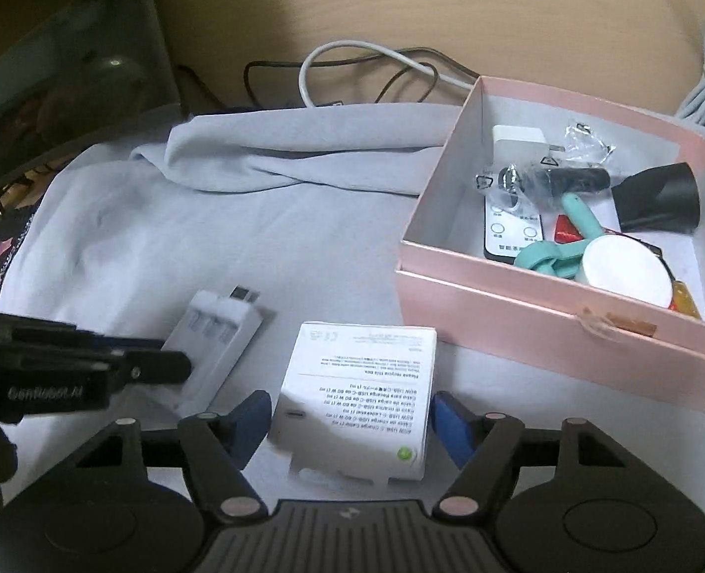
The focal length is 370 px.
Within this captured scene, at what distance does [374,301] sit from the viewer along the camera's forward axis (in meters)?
0.215

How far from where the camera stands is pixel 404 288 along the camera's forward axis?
0.172 metres

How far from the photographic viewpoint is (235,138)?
30.0 centimetres

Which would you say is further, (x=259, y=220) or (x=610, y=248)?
(x=259, y=220)

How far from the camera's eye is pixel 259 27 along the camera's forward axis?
341 mm

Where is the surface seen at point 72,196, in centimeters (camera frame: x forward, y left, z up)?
(30.5, 29.8, 10.3)

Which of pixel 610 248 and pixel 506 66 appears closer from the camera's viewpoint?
pixel 610 248

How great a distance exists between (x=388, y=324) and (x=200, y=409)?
0.115 meters

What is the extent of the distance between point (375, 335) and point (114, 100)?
1.237 ft

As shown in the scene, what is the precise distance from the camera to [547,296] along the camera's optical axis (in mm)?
135

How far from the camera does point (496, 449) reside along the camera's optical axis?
0.243 feet

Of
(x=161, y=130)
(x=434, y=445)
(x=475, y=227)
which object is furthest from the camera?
(x=161, y=130)

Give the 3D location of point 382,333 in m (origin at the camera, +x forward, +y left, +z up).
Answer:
(0.144, -0.012, -0.018)

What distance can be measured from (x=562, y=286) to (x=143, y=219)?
358 millimetres

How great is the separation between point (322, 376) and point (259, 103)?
1.330ft

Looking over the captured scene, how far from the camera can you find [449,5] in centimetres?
27.1

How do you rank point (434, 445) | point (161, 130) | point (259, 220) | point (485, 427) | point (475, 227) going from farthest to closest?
point (161, 130) → point (259, 220) → point (475, 227) → point (434, 445) → point (485, 427)

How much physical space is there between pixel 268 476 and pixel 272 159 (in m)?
0.266

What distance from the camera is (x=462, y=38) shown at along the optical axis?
0.293 m

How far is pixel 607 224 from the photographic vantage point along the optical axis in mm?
215

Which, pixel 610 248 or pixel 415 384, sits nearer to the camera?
pixel 415 384

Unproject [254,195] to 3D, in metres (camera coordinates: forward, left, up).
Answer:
(0.314, 0.086, 0.081)

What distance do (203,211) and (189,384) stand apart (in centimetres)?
18.2
